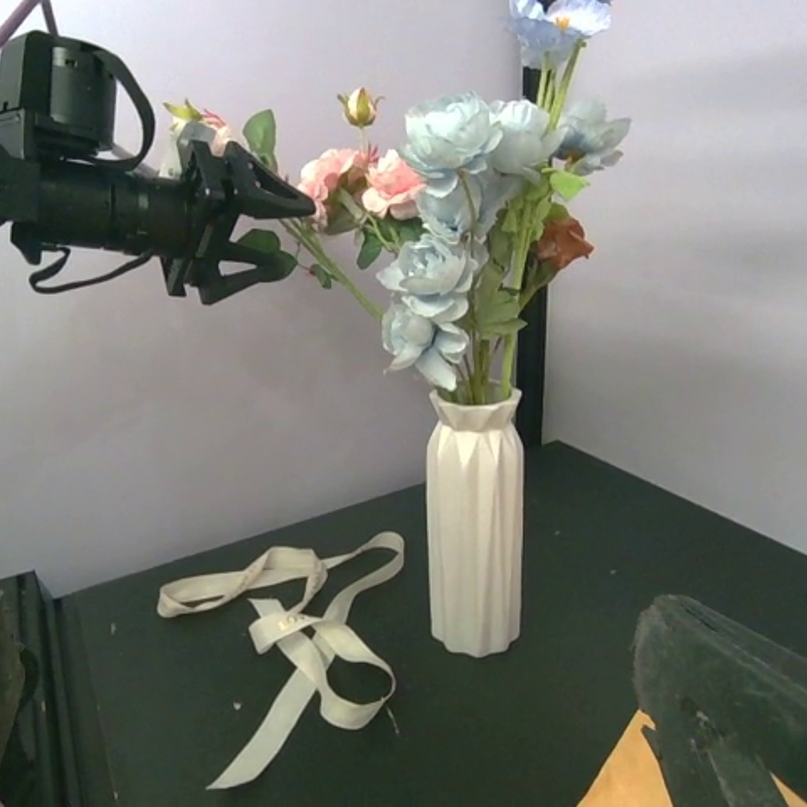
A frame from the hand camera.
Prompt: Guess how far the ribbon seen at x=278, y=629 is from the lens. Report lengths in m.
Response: Looks like 0.607 m.

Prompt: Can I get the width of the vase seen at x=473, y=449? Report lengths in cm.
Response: Probably around 7.8 cm.

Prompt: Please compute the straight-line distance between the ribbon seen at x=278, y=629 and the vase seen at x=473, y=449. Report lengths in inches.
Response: I get 9.8 in.

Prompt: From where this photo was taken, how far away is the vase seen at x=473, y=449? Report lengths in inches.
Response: Approximately 20.4 in.

